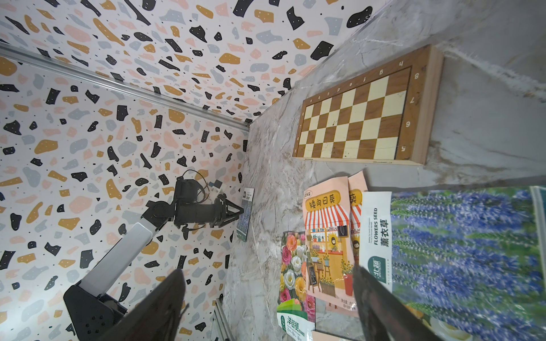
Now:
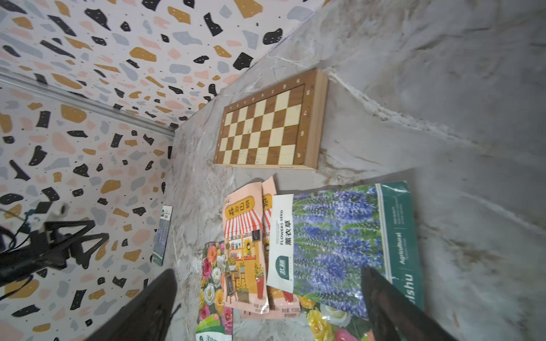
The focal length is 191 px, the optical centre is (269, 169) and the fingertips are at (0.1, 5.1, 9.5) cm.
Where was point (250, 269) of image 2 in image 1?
[336, 264]
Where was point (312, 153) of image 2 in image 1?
[420, 147]
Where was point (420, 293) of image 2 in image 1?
out of view
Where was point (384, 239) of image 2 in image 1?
[543, 258]
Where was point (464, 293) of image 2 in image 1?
out of view
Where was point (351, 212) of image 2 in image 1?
[484, 219]
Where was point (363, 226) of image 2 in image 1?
[504, 238]
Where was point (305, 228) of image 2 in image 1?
[409, 231]
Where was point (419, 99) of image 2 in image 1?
out of view
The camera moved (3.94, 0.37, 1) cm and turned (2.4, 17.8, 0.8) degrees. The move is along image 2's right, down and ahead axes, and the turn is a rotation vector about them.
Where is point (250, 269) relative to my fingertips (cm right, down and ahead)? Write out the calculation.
In image 1: (336, 264)
Lens distortion: small
Without the rotation = (336, 264) rotated by (-2.4, -17.8, -0.8) degrees = (276, 268)
Disparity in x = 276 - 250 = 26 px
Pixels from centre = 276 - 269 = 7 px
Depth = (focal length * move right - pixels from centre * move ahead) / disparity = (191 * 3.94 - 7 * 1) / 26 = (752.54 - 7) / 26 = 745.54 / 26 = 28.7 cm
Right of the camera: about -2.8 cm
Down from the camera: about 14.1 cm
From the fingertips = (right, down, depth) - fingertips = (-2.8, 14.1, 28.7) - (0.1, 5.1, 9.5) = (-2.9, 9.0, 19.2) cm
Between the fingers? no
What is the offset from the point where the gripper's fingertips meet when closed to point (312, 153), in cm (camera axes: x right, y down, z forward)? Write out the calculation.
In image 1: (420, 147)
Lens distortion: small
Without the rotation = (420, 147) rotated by (-2.4, -17.8, -0.8) degrees = (340, 157)
Disparity in x = 340 - 312 = 28 px
Pixels from centre = 340 - 269 = 71 px
Depth = (focal length * move right - pixels from centre * move ahead) / disparity = (191 * 3.94 - 71 * 1) / 28 = (752.54 - 71) / 28 = 681.54 / 28 = 24.3 cm
Right of the camera: about 5.5 cm
Down from the camera: about -1.8 cm
From the fingertips = (right, down, depth) - fingertips = (5.5, -1.8, 24.3) - (0.1, 5.1, 9.5) = (5.4, -6.9, 14.8) cm
Between the fingers? no
